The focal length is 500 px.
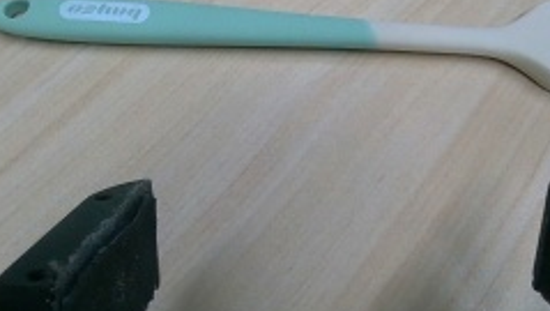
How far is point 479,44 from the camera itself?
0.471 feet

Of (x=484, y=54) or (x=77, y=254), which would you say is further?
(x=484, y=54)

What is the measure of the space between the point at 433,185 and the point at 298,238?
0.127 ft

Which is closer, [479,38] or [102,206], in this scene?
[102,206]

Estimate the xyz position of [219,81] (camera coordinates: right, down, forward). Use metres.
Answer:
(-0.015, -0.020, 0.142)

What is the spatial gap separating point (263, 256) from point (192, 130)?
0.130 feet

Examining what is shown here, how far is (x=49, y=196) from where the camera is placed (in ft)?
0.41

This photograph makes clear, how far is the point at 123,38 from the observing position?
142 millimetres

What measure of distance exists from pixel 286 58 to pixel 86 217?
0.09 metres

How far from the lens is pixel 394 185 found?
0.13 metres

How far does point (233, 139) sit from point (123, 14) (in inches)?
1.86

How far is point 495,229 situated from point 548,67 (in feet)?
0.17

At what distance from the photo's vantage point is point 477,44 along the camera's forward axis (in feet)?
0.47

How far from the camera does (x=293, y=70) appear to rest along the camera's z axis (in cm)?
14.4

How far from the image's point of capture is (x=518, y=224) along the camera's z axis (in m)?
0.12

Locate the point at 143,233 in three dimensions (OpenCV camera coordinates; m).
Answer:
(-0.022, 0.013, 0.085)

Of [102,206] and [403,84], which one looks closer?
[102,206]

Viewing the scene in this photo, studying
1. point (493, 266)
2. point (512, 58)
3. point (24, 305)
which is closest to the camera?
point (24, 305)

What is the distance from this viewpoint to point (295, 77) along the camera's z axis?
0.14 metres

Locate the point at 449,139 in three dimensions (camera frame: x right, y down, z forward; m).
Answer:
(0.048, -0.004, 0.135)

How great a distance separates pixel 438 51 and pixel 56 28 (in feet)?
0.35

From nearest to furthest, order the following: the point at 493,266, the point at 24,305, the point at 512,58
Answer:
the point at 24,305 → the point at 493,266 → the point at 512,58

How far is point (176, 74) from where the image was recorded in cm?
14.3
